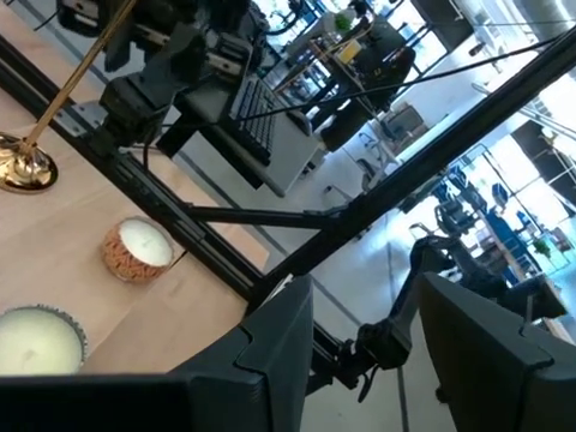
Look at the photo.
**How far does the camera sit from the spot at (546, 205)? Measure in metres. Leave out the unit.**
4.36

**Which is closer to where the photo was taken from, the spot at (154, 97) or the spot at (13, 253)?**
spot at (13, 253)

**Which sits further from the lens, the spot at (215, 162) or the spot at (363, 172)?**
spot at (363, 172)

